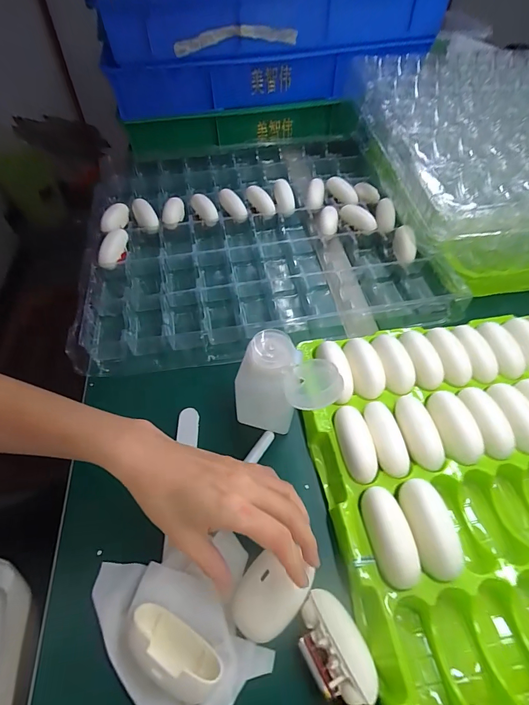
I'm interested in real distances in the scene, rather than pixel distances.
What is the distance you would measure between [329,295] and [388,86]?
34.1cm

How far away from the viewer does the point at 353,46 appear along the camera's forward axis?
1.895 feet

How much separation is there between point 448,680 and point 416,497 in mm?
109

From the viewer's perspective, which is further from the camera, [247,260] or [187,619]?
[247,260]

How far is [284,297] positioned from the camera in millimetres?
462

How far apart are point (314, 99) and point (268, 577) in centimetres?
72.7

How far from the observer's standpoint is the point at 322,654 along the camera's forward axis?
0.245 meters

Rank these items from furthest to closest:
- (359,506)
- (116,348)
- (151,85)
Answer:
(151,85), (116,348), (359,506)

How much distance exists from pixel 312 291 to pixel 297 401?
241 millimetres

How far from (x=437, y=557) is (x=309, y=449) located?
0.127 m

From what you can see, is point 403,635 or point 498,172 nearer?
point 403,635

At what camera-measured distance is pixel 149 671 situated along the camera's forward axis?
0.750 ft

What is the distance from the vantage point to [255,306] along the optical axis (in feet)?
1.491

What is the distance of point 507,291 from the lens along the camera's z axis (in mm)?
468

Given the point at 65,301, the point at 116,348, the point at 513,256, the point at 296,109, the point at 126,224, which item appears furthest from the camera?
the point at 65,301

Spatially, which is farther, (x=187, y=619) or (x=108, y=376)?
(x=108, y=376)

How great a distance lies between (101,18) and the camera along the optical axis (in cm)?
47.3

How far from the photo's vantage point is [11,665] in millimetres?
293

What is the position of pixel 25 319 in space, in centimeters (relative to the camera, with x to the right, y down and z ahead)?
(-116.8, -16.3, 175.2)

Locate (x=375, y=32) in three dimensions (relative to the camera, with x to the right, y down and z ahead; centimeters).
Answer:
(17.4, -50.1, 56.1)

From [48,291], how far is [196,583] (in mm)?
1826

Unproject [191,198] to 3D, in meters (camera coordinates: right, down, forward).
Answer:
(-0.110, -0.234, 0.542)

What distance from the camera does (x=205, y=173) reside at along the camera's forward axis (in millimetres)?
588
